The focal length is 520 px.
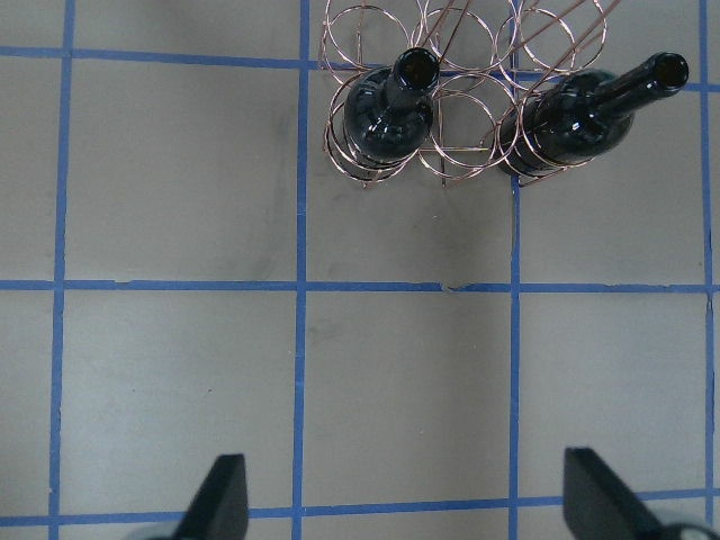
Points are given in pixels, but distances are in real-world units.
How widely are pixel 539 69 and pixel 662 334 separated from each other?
33.4 centimetres

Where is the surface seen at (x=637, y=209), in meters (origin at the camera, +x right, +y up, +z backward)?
(0.310, 0.065, -0.595)

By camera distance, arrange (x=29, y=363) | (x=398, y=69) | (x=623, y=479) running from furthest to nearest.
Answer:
(x=623, y=479), (x=29, y=363), (x=398, y=69)

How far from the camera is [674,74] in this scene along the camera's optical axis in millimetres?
328

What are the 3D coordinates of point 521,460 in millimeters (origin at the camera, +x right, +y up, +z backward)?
(171, -215, -575)

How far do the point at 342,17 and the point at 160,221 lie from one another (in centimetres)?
29.2

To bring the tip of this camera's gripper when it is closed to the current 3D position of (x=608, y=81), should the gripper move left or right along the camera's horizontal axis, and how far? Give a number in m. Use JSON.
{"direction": "right", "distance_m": 0.170}

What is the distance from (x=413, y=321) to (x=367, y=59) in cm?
28.9

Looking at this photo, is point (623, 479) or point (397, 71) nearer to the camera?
point (397, 71)

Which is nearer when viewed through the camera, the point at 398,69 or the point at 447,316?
the point at 398,69

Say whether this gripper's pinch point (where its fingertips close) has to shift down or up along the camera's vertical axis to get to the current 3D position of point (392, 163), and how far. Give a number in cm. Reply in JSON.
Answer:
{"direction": "up", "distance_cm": 15.0}

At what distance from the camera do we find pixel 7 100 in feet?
1.713

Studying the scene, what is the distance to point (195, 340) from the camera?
1.769ft

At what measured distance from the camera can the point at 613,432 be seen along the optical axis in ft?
1.929

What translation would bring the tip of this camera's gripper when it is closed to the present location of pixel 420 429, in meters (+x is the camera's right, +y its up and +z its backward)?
(0.047, -0.116, -0.404)

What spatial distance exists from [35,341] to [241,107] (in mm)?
317

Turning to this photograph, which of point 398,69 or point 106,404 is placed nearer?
point 398,69

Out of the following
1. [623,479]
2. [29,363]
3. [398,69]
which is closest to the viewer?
[398,69]

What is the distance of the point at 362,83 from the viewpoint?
0.397m

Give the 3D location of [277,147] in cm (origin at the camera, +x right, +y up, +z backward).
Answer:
(-9.5, 12.6, -55.2)

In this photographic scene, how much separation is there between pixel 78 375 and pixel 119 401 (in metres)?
0.049

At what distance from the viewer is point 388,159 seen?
0.422m

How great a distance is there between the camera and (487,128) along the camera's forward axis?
22.67 inches

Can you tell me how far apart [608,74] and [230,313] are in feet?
1.348

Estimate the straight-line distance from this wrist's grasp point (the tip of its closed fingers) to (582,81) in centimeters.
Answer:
36.4

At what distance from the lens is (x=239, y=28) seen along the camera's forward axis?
1.801 feet

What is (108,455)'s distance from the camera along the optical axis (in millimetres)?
528
